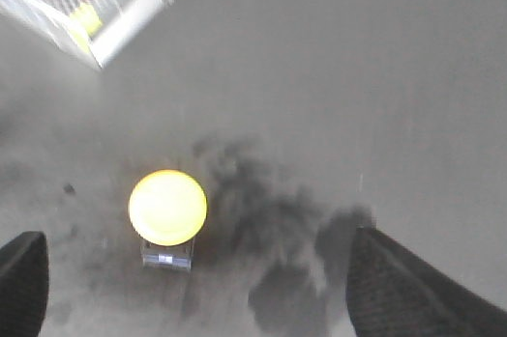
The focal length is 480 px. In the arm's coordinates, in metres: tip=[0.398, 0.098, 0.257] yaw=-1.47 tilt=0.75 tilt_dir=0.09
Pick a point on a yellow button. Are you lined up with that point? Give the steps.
Yellow button: at (167, 205)
Spot straight below the gripper: (184, 309)
Error right in the image ≈ -0.010 m
Error up in the image ≈ 0.045 m
Image right, in the arm's axes = (cos(yaw), sin(yaw)) = (cos(-1.47), sin(-1.47)) = (0.101, -0.995)
Image up, in the arm's axes = (-sin(yaw), cos(yaw)) = (0.995, 0.101)
Move = error right × image right + error up × image up = -0.010 × (0.101, -0.995) + 0.045 × (0.995, 0.101) = (0.044, 0.014) m
Target = tip + move = (0.398, 0.098) + (0.044, 0.014) = (0.442, 0.112) m
Length of the move = √(0.044² + 0.014²) = 0.046 m
Lined up (within 0.02 m)? 0.046 ≥ 0.02, so no
